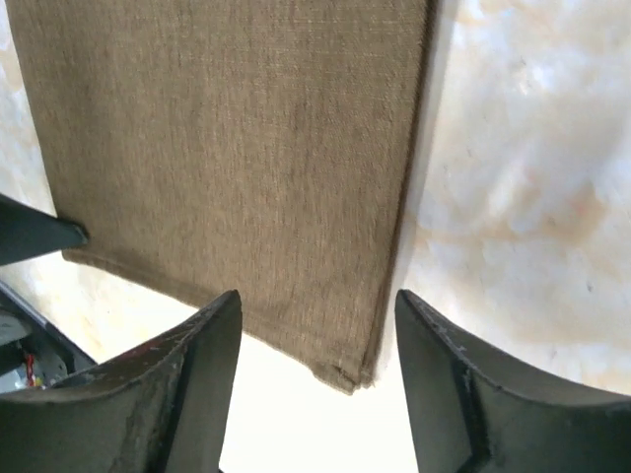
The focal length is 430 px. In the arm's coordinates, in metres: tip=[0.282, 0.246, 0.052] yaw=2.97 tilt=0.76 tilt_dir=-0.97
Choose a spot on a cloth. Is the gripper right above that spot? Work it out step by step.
Cloth: pixel (223, 110)
Going straight down, the gripper lands at: (365, 265)
Error right in the picture ≈ -0.074 m
Error up in the picture ≈ 0.059 m
Picture right, in the arm's axes = (cos(yaw), sin(yaw)) = (cos(2.97), sin(2.97)) = (-0.985, 0.171)
Picture up, in the arm's axes = (-sin(yaw), cos(yaw)) = (-0.171, -0.985)
Move = error right × picture right + error up × picture up = -0.074 × (-0.985, 0.171) + 0.059 × (-0.171, -0.985) = (0.063, -0.071) m
New position = tip + move = (0.282, 0.246) + (0.063, -0.071) = (0.345, 0.175) m
Length of the move = √(0.063² + (-0.071)²) = 0.095 m
Lined up (within 0.02 m)? 0.095 ≥ 0.02, so no
